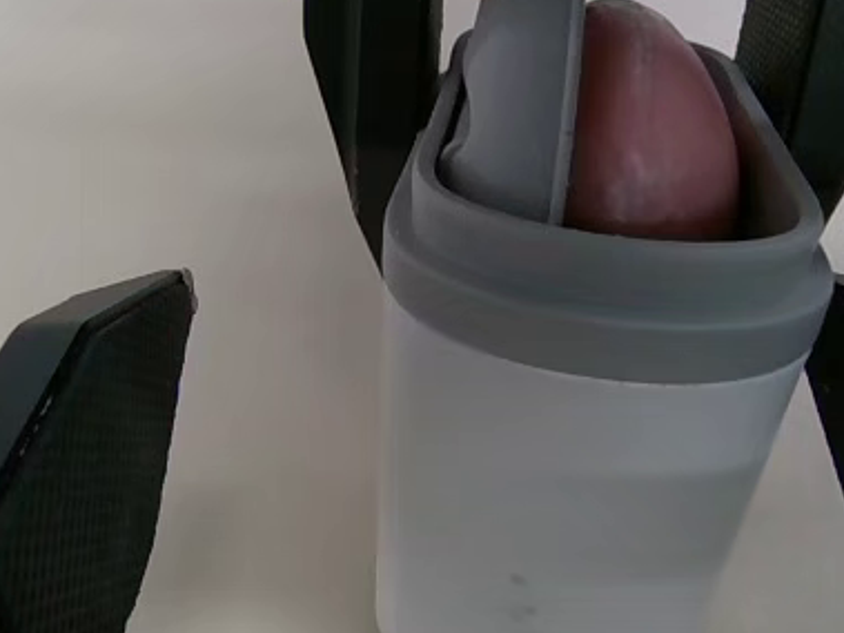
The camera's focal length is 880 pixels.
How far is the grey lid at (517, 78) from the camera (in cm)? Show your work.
Actual size ≈ 1.1 cm
Edge pixels: (461, 71), (578, 86)
Size in the image = √((578 - 461)² + (86 - 71)²) = 118 px
Distance = focal length · actual size / size in the image = 880 · 1.1 / 118 = 8.2 cm
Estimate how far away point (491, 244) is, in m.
0.072
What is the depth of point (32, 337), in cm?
7.3
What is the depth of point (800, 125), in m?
0.103
